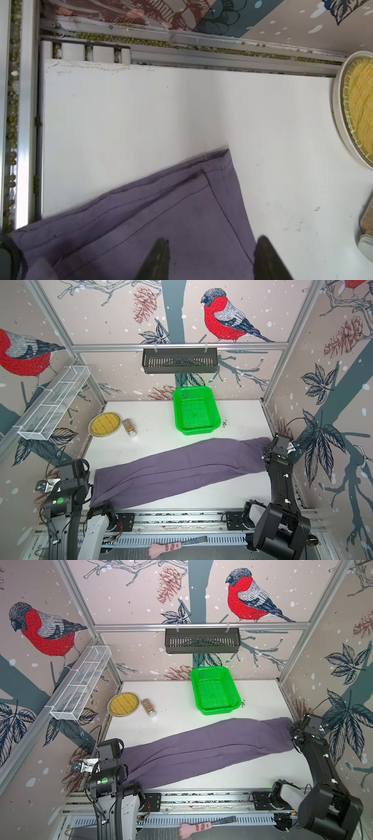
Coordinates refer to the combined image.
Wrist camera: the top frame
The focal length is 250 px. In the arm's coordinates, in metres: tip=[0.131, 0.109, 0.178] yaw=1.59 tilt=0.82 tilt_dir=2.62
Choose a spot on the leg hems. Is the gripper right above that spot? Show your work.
Leg hems: at (165, 216)
Where the gripper would land: (128, 196)
Error right in the picture ≈ 0.039 m
Error up in the picture ≈ -0.021 m
Picture right, in the arm's axes = (cos(yaw), sin(yaw)) = (cos(1.59), sin(1.59)) = (-0.019, 1.000)
Picture up, in the arm's axes = (-sin(yaw), cos(yaw)) = (-1.000, -0.019)
Move = error right · picture right + error up · picture up = 0.039 · (-0.019, 1.000) + (-0.021) · (-1.000, -0.019) = (0.020, 0.039) m
New position = tip + move = (0.131, 0.109) + (0.020, 0.039) = (0.151, 0.148) m
Length of the move = √(0.020² + 0.039²) = 0.044 m
Lined up (within 0.02 m)? 0.044 ≥ 0.02, so no
